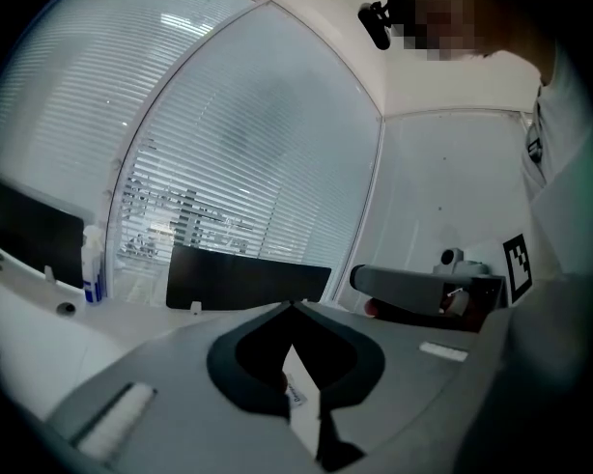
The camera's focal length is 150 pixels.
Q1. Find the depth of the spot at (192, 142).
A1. 32.9 centimeters.

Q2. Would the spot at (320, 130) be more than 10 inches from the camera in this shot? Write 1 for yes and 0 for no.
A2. 1

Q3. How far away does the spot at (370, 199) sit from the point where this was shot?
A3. 93.5 centimeters.

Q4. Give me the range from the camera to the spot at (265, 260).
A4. 54.8 centimeters.

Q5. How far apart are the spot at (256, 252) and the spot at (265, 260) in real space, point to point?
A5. 4.8 centimeters.

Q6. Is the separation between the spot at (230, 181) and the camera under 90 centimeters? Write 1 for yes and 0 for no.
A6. 1

